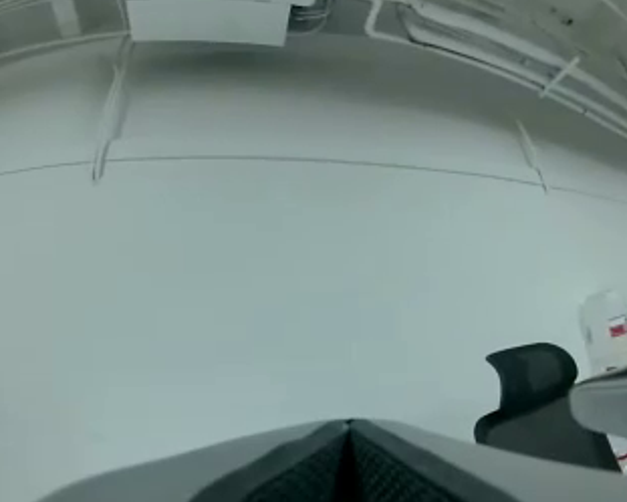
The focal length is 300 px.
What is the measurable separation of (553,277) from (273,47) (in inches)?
88.73

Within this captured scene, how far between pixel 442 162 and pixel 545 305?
98.0 cm

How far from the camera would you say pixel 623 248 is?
1.664 m

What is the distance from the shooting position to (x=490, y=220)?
1.494m

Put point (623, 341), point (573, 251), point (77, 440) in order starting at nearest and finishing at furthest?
point (77, 440), point (623, 341), point (573, 251)

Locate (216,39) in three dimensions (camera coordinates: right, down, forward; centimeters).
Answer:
(-56.4, -120.6, 154.0)

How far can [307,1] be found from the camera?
137.7cm

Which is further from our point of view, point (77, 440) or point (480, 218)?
point (480, 218)

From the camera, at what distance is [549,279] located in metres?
1.404

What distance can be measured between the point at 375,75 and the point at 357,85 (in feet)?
0.670

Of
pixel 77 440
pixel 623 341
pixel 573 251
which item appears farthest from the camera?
pixel 573 251

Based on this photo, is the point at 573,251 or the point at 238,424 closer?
the point at 238,424

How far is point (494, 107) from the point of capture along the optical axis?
1.999 meters

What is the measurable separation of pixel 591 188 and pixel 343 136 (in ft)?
6.810

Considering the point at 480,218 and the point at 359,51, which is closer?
the point at 480,218

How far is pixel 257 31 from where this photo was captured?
1523mm

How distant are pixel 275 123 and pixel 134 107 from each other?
0.785m

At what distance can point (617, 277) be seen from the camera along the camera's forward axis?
1.523m

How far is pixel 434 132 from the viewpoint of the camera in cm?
174.2

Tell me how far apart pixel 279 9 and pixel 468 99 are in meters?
1.444

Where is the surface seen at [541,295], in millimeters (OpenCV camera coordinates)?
(1209, 221, 1346)

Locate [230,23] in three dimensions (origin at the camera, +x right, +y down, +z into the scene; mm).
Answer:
(-469, -1247, 1459)

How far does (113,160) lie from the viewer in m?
1.298
